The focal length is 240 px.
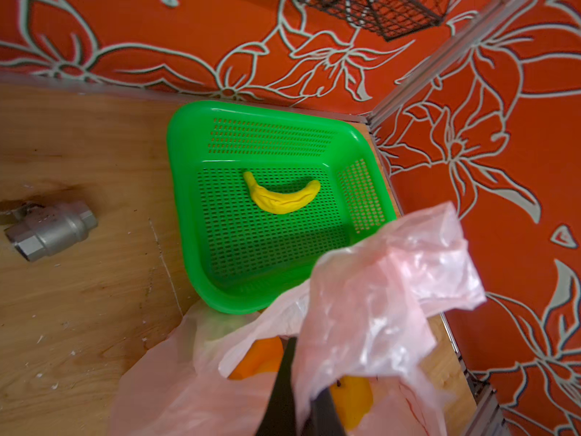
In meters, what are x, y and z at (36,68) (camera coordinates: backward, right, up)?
(-0.335, -0.345, 0.191)

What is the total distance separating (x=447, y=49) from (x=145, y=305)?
766 mm

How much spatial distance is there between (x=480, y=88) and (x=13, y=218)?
80.8cm

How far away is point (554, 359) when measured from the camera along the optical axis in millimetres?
499

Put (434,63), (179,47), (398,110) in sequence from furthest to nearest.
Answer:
(398,110), (434,63), (179,47)

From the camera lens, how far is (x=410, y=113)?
0.653 metres

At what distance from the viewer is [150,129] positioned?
39.4 cm

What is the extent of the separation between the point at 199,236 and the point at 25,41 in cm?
30.7

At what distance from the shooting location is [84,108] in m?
0.356

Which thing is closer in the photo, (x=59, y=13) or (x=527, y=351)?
(x=59, y=13)

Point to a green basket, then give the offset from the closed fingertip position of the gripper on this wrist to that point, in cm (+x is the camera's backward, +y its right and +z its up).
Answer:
(178,151), offset (-21.8, -14.5, 12.8)

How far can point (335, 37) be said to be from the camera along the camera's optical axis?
438mm

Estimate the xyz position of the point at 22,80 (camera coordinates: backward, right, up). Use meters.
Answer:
(-0.329, -0.356, 0.171)

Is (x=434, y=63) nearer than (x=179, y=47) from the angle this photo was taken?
No

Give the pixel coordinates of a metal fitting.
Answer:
[50, 230]

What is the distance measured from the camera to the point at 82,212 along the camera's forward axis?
0.283 m

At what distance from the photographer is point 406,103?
65.6cm

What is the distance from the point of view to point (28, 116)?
0.319 metres

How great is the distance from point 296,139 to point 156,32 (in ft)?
0.834
